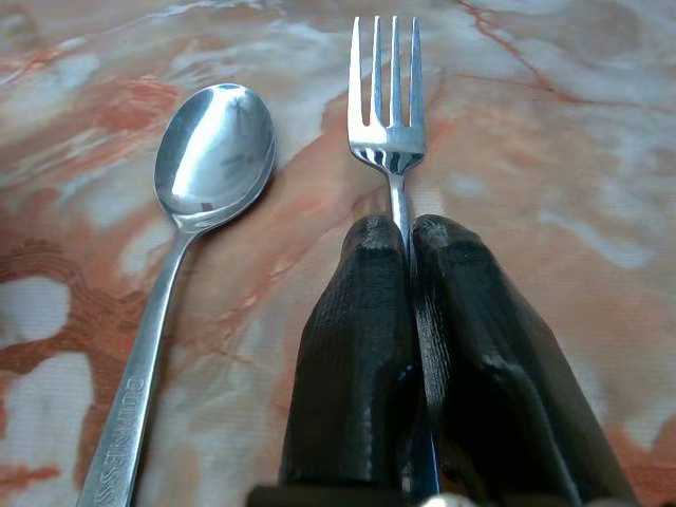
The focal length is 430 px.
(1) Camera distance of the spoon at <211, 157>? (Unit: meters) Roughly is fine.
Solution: 0.14 meters
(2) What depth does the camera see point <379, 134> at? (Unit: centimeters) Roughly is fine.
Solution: 15 centimeters
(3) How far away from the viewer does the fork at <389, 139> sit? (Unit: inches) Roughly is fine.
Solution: 6 inches
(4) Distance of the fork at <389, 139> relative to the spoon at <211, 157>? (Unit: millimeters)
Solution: 59 millimeters
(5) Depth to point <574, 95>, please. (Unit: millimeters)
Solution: 168 millimeters
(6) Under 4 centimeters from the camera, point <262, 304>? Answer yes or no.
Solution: no
